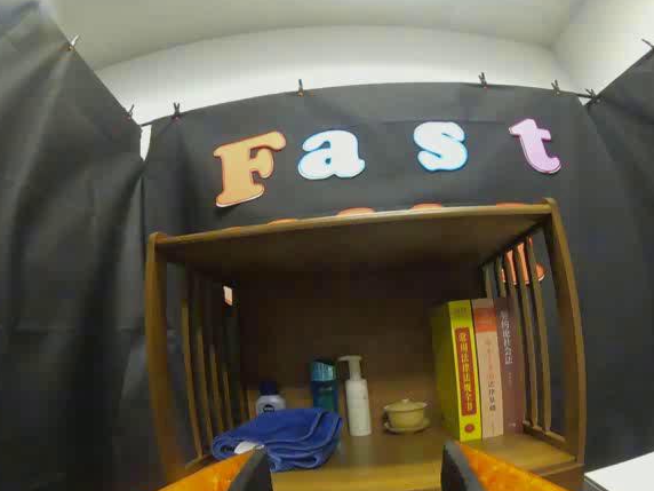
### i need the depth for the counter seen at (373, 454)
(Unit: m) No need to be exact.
Approx. 0.50 meters.

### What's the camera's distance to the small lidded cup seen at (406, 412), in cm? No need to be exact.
Approx. 61 centimeters.

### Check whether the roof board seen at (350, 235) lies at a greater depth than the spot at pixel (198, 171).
No.

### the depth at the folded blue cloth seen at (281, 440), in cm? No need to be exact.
Approx. 48 centimeters.

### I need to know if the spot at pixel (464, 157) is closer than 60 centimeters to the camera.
No.

